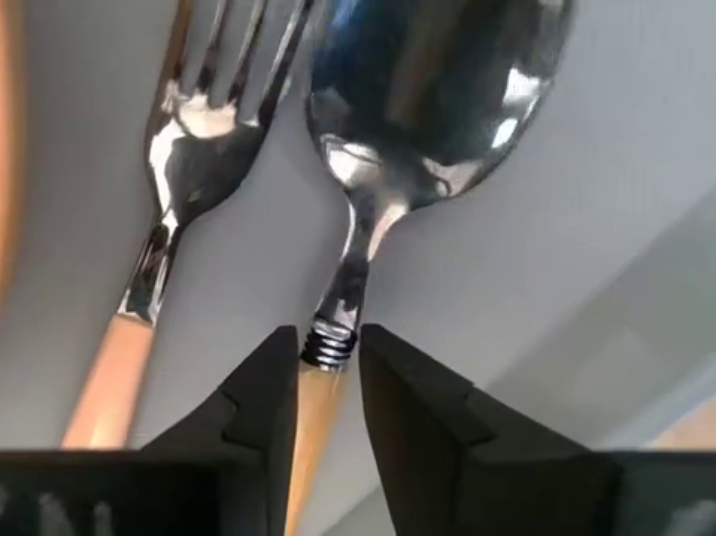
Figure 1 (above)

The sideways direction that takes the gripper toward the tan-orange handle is left.
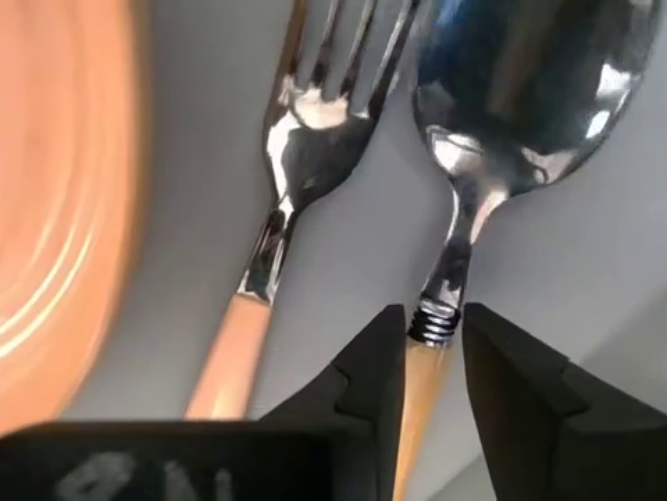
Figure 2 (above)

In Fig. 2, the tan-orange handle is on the left.
